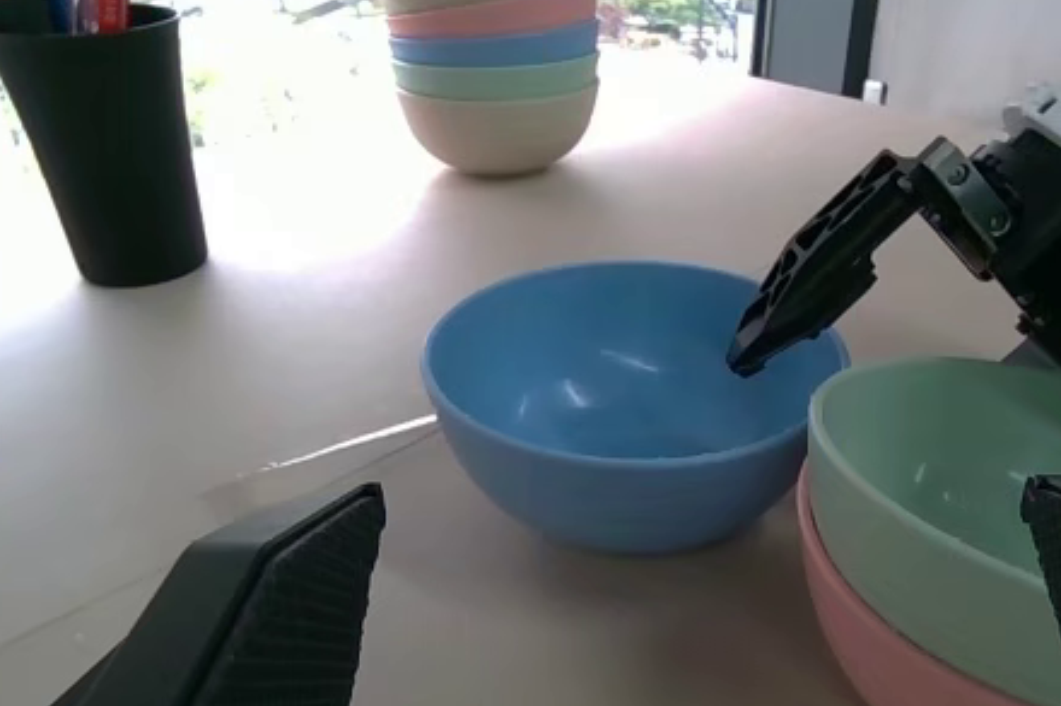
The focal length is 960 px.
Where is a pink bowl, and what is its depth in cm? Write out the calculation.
Pixel: (553, 8)
Opposite edges: (395, 35), (597, 0)
Apparent span = sqrt((597 - 395)^2 + (35 - 0)^2) = 205 px
Real span: about 11.9 cm
Distance = focal length * real span / apparent span = 960 * 11.9 / 205 = 55.7 cm
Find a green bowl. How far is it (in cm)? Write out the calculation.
Pixel: (471, 85)
Opposite edges: (399, 82), (594, 77)
Apparent span = sqrt((594 - 399)^2 + (82 - 77)^2) = 195 px
Real span: about 11.7 cm
Distance = focal length * real span / apparent span = 960 * 11.7 / 195 = 57.6 cm
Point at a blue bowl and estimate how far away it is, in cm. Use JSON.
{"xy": [596, 413], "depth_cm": 34.7}
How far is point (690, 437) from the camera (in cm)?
34.0
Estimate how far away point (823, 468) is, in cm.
21.2
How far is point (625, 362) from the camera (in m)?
0.358
